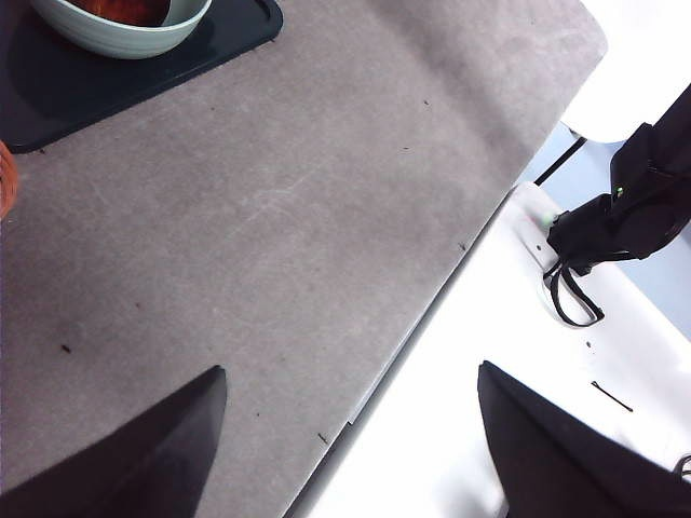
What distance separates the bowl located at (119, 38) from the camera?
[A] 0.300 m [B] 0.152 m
[A] 0.300 m

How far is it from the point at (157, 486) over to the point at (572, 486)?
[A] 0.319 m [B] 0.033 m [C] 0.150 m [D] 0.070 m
[D] 0.070 m

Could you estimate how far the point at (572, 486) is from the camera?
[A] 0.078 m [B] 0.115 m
[A] 0.078 m

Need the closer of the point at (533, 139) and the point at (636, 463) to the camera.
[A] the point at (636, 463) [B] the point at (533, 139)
[A] the point at (636, 463)

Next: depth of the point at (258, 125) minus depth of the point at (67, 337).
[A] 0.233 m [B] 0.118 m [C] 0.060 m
[B] 0.118 m

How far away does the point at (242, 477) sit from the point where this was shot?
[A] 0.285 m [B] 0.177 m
[A] 0.285 m

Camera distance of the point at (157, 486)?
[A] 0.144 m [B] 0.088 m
[B] 0.088 m

